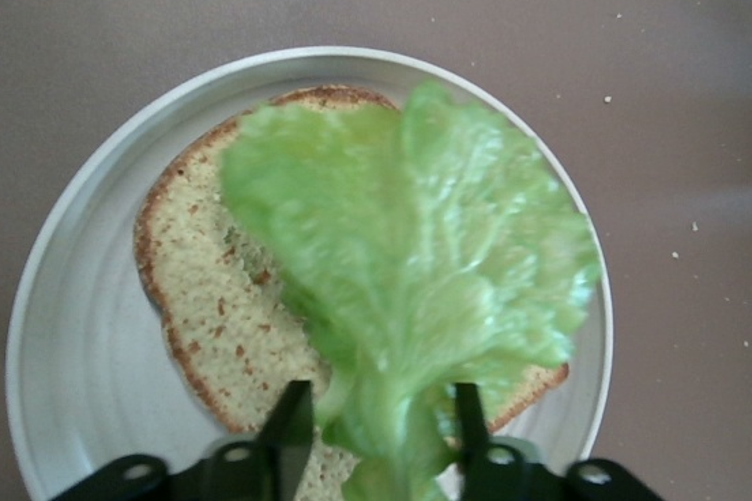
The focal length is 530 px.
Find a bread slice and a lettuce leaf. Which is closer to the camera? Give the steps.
Bread slice: pixel (236, 345), depth ≈ 16.4 cm
Lettuce leaf: pixel (424, 233), depth ≈ 13.9 cm
Comparison: 13.9 < 16.4
Answer: lettuce leaf
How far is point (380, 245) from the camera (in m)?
0.138
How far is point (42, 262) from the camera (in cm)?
14.9
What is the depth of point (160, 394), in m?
0.167
